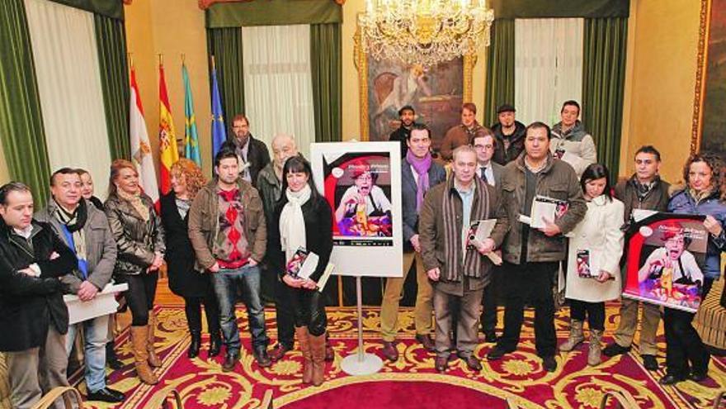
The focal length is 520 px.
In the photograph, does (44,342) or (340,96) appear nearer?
(44,342)

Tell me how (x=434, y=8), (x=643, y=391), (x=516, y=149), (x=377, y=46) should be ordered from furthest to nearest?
1. (x=377, y=46)
2. (x=516, y=149)
3. (x=434, y=8)
4. (x=643, y=391)

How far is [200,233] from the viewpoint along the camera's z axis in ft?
12.0

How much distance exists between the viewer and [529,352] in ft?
13.5

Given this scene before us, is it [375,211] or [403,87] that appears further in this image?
[403,87]

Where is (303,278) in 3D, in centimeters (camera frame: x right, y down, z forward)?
(-40, 49, 348)

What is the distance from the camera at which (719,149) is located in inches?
185

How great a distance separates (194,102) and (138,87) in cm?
88

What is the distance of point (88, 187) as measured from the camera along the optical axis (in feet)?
12.0

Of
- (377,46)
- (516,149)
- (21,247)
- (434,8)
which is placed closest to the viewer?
(21,247)

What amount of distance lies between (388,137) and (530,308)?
3.14m

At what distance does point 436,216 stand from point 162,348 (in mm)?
2542

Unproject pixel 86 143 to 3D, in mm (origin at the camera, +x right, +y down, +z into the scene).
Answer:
(-2927, -646, 5516)

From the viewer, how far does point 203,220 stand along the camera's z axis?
145 inches

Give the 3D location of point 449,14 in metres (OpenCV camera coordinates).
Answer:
(0.75, -1.66, 4.56)

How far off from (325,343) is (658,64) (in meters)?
5.04

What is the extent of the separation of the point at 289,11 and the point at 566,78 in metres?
3.72

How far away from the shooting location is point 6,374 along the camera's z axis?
3.14 metres

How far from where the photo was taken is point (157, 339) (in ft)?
14.8

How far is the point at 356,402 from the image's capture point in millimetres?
3443

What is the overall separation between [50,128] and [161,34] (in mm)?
2670

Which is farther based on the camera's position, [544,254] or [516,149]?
[516,149]

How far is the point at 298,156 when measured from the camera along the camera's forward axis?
11.7 feet
